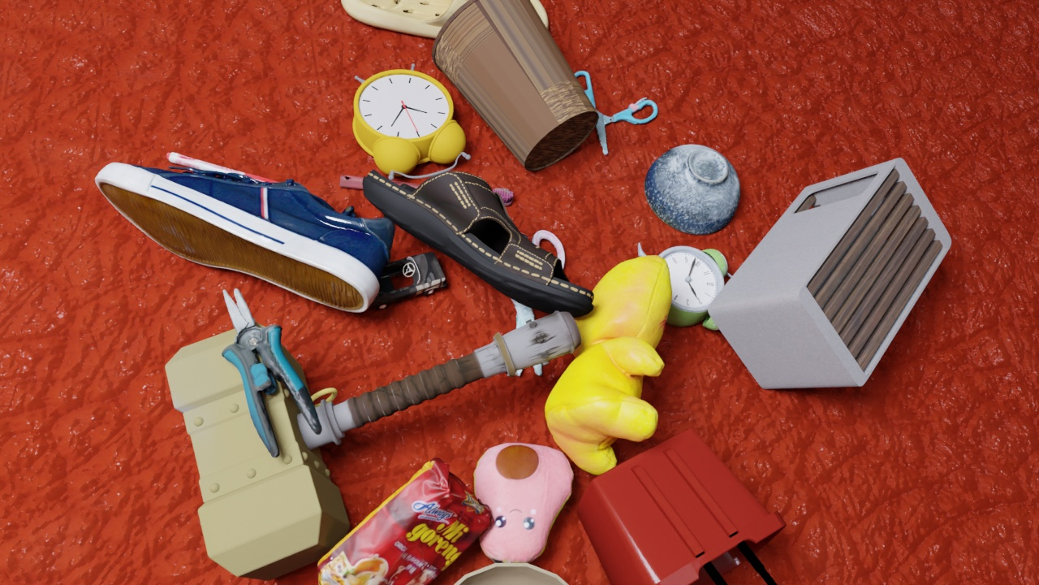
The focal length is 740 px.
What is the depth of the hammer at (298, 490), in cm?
63.0
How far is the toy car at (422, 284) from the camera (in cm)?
74.9
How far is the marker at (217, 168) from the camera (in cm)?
78.8
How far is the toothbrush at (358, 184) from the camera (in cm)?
81.8
